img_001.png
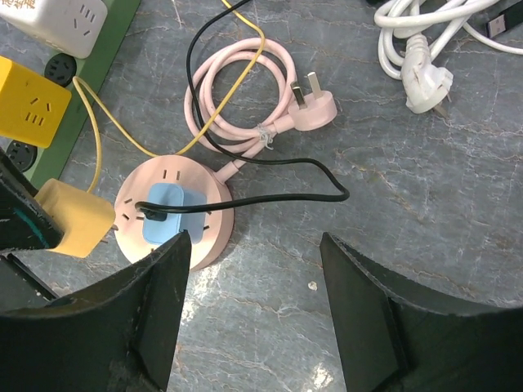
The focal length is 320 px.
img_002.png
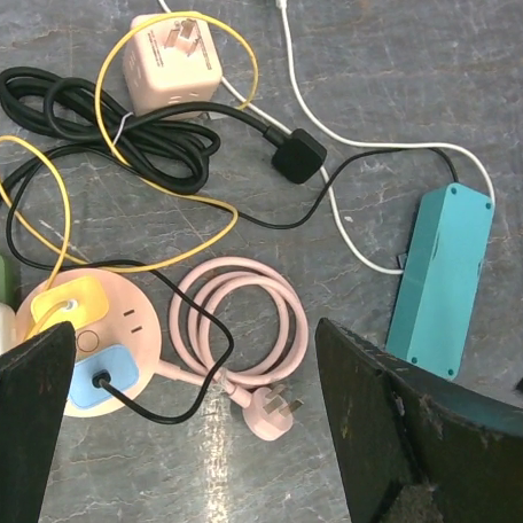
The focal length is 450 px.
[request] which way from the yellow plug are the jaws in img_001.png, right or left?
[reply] right
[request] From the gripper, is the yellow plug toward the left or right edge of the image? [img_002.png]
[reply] left
